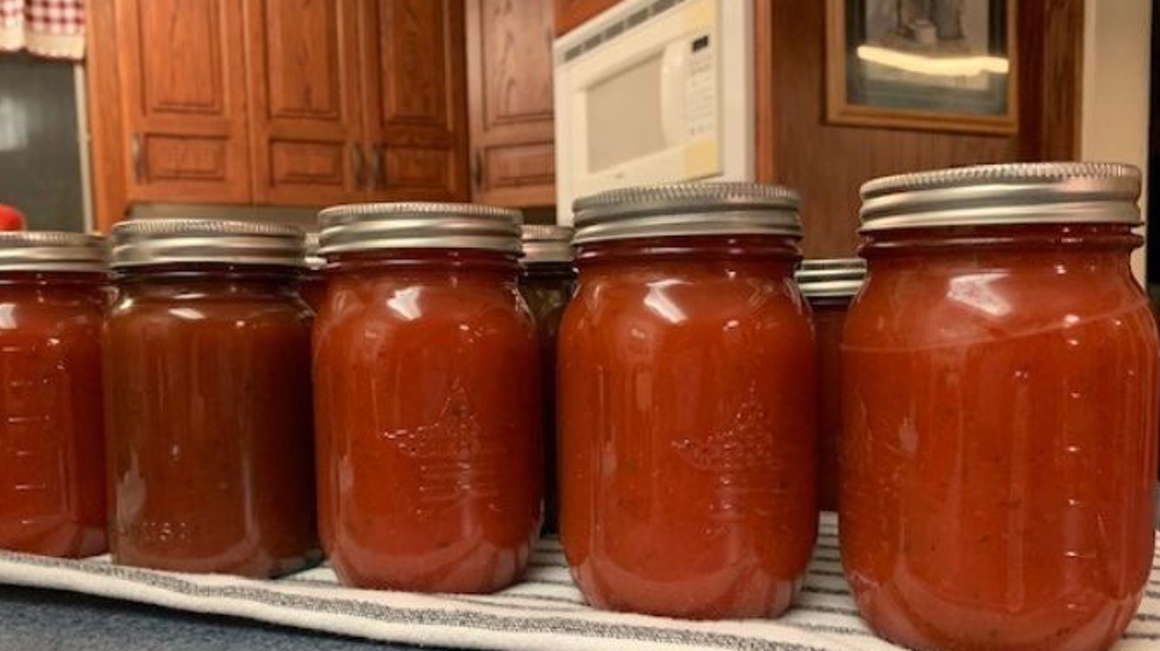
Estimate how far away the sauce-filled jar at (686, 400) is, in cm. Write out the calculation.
Opposite edges: (700, 181), (697, 620)
Real span ≈ 19.1 cm
Span in pixels = sqrt((700 - 697)^2 + (620 - 181)^2) = 439 px
Focal length ≈ 1110 px
Distance from the camera = focal length * real span / span in pixels = 1110 * 19.1 / 439 = 48.3 cm
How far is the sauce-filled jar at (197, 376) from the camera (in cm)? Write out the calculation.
Opposite edges: (204, 219), (213, 573)
Real span ≈ 18.7 cm
Span in pixels = sqrt((213 - 204)^2 + (573 - 219)^2) = 354 px
Distance from the camera = focal length * real span / span in pixels = 1110 * 18.7 / 354 = 58.6 cm
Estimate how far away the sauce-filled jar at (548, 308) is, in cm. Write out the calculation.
Opposite edges: (548, 224), (548, 531)
Real span ≈ 18.4 cm
Span in pixels = 531 - 224 = 307 px
Distance from the camera = focal length * real span / span in pixels = 1110 * 18.4 / 307 = 66.5 cm
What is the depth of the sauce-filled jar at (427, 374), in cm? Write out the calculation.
Opposite edges: (424, 201), (422, 591)
Real span ≈ 18.9 cm
Span in pixels = sqrt((424 - 422)^2 + (591 - 201)^2) = 390 px
Distance from the camera = focal length * real span / span in pixels = 1110 * 18.9 / 390 = 53.8 cm
